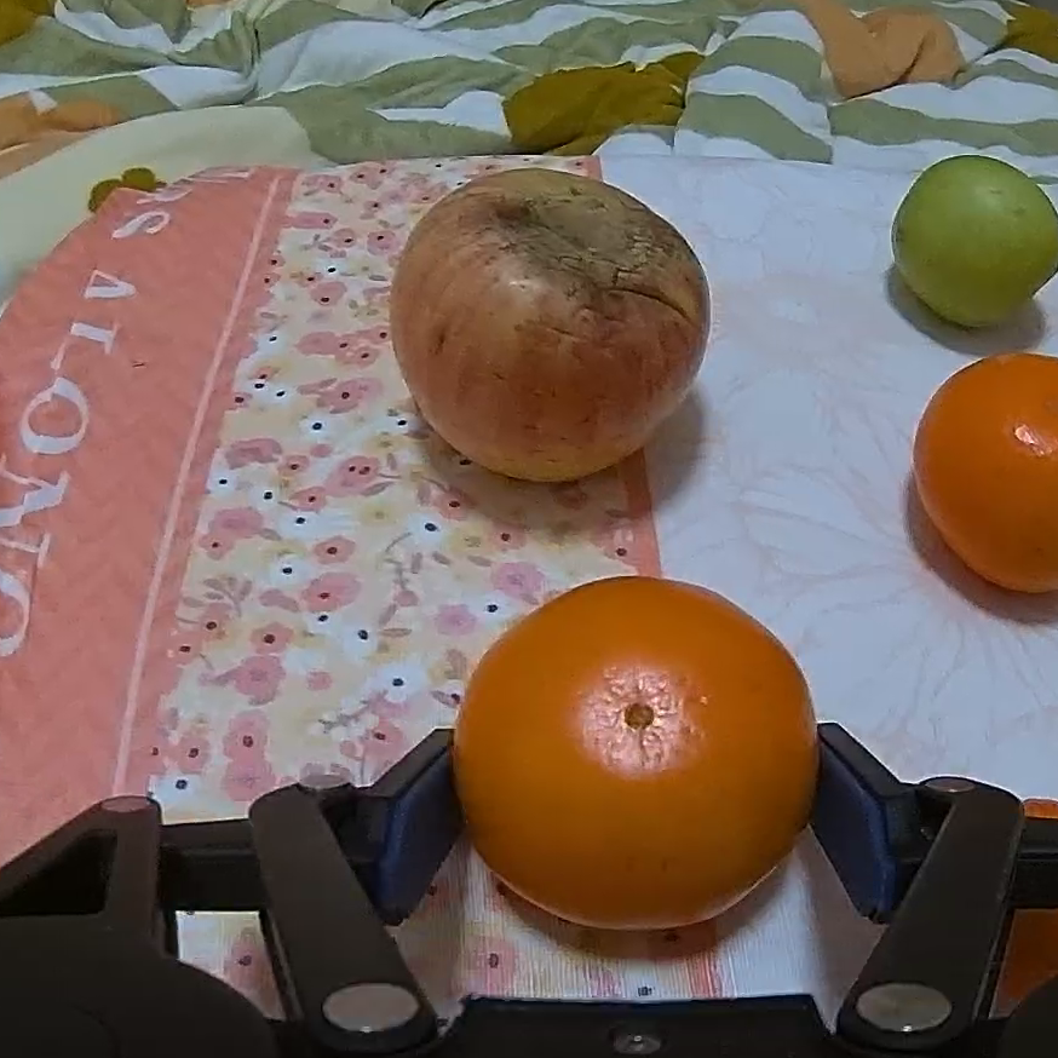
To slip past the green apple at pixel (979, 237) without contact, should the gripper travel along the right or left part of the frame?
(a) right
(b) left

(b)

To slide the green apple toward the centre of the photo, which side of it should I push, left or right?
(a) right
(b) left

(a)

